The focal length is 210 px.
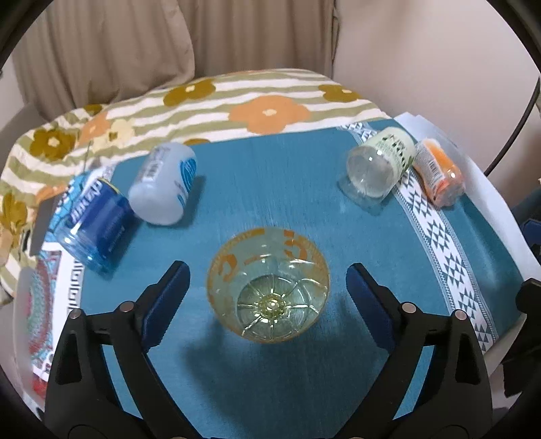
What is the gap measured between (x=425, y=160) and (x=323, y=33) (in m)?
1.315

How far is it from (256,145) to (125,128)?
2.610 feet

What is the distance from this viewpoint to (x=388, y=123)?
347mm

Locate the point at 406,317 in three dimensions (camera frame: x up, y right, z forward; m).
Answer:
(-0.044, 0.055, 0.060)

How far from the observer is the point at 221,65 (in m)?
1.059

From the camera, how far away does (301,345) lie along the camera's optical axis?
0.136 metres

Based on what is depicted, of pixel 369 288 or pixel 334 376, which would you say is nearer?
pixel 369 288

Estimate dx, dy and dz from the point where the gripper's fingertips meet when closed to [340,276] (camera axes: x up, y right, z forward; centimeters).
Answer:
(-2.7, 6.5, 4.2)

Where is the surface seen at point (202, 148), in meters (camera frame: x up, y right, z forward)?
(0.086, -0.097, 0.286)

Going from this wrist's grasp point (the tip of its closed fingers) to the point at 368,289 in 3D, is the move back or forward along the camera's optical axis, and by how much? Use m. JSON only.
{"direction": "back", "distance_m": 0.047}

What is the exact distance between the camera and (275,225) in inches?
8.09

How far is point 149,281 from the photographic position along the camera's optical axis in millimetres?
167

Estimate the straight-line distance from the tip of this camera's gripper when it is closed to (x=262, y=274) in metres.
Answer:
0.020

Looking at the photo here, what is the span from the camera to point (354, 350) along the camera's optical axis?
0.129m

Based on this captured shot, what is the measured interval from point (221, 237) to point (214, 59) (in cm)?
127.7

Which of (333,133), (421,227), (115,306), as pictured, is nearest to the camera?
(115,306)

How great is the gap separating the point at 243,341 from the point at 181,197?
5.50 inches

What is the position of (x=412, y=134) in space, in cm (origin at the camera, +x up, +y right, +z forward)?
(14.1, 28.0, 31.7)

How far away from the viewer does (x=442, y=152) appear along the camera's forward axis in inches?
7.91

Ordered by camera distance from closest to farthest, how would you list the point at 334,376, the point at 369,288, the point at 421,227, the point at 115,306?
the point at 369,288, the point at 334,376, the point at 115,306, the point at 421,227

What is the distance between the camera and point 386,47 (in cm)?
64.7

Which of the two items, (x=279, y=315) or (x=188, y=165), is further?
(x=188, y=165)

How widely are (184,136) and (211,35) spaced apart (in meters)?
0.822

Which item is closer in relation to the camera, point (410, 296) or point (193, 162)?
point (410, 296)

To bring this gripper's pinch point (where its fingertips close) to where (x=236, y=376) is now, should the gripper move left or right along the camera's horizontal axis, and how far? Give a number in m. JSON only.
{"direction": "left", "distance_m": 0.025}

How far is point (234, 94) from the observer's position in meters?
0.789

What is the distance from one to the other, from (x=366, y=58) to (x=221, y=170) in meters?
1.098
